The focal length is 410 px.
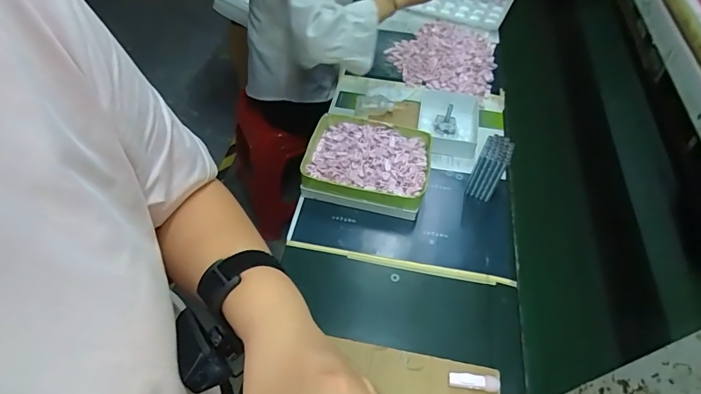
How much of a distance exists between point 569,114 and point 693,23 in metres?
0.72

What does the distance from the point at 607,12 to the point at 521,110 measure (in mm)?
401

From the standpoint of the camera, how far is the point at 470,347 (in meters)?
0.67

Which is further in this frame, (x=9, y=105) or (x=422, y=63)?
(x=422, y=63)

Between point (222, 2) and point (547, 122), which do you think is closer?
point (547, 122)

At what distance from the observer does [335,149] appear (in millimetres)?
821

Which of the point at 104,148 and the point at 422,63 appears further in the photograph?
the point at 422,63

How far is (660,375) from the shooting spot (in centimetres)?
29.1

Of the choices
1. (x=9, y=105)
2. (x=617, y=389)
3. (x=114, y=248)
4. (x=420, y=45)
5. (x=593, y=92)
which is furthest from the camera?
(x=420, y=45)

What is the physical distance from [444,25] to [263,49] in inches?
19.42

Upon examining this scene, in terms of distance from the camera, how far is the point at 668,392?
0.918ft

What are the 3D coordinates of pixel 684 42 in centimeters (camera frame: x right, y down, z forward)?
(31.9, -14.8, 38.9)

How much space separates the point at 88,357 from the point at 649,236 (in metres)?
1.28

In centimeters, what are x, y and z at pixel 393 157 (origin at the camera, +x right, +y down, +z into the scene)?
(8.4, -7.6, 78.8)

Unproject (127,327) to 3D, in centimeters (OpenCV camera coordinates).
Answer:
(-12.5, 7.3, 23.3)

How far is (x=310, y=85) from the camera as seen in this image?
3.873ft

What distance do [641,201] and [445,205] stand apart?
2.183 feet

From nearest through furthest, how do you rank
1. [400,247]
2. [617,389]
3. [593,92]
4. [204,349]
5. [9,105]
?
[9,105]
[204,349]
[617,389]
[400,247]
[593,92]

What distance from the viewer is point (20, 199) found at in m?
0.19

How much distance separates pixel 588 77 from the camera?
1.01m

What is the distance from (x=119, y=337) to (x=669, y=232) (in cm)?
125.4

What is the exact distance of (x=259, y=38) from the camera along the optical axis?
3.547 ft

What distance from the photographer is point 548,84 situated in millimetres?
1111
